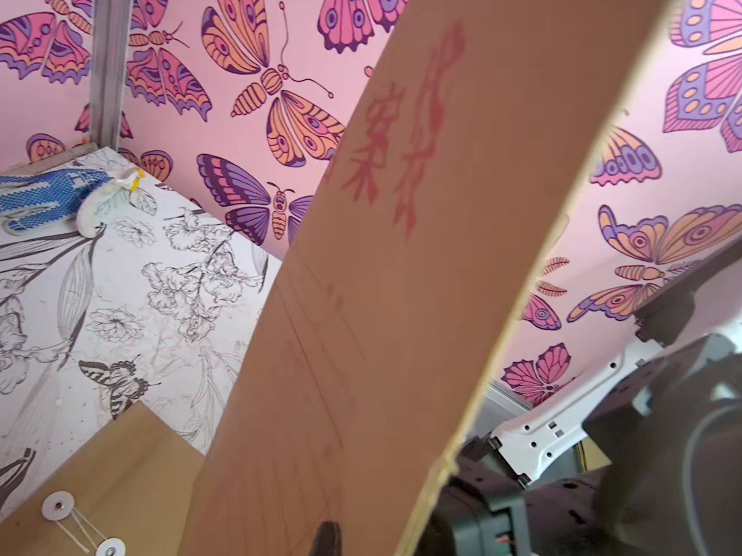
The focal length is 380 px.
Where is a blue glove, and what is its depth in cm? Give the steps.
Position in the image: (46, 197)
Endpoints: (45, 172), (51, 222)
Size in the image = √((51 - 45)² + (222 - 172)²) = 50 px
Actual size ≈ 7.5 cm
Depth = focal length · actual size / size in the image = 380 · 7.5 / 50 = 57.0 cm
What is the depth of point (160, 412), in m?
0.454
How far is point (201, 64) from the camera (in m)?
0.605
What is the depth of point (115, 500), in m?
0.381
